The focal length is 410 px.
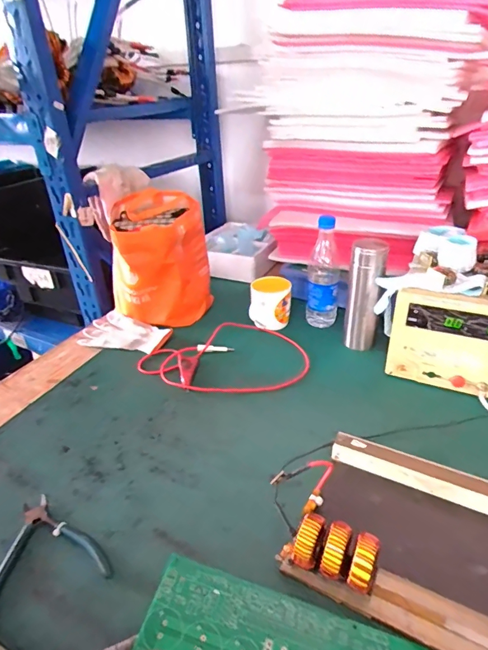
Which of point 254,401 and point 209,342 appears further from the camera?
point 209,342

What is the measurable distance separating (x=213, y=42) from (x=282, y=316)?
0.790 m

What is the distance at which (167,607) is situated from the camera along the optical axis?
376 millimetres

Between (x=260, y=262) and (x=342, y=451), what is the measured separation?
588 mm

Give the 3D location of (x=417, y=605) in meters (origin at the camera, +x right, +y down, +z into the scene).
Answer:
(0.170, 0.274, 0.403)

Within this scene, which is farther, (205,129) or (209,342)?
(205,129)

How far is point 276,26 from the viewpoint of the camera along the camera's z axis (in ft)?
2.649

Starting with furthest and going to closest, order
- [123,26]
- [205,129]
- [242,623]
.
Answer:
[205,129] > [123,26] > [242,623]

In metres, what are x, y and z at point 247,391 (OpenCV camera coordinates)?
(0.006, 0.113, 0.699)

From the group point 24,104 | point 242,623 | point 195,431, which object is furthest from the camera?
point 24,104

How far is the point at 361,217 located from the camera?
981 mm

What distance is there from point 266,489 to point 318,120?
2.601 feet

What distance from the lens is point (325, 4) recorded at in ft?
2.564

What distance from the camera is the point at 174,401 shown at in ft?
2.227

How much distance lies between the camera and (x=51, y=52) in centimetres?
71.0

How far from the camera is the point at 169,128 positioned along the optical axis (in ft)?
3.855

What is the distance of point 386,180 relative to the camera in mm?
888

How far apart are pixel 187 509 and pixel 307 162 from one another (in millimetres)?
749

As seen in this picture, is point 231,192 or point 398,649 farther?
point 231,192

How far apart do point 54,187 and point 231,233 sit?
1.586ft

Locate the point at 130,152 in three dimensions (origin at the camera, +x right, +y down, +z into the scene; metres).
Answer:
(-0.291, -0.443, 1.059)

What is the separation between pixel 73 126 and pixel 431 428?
83.1 cm

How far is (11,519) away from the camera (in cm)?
50.6
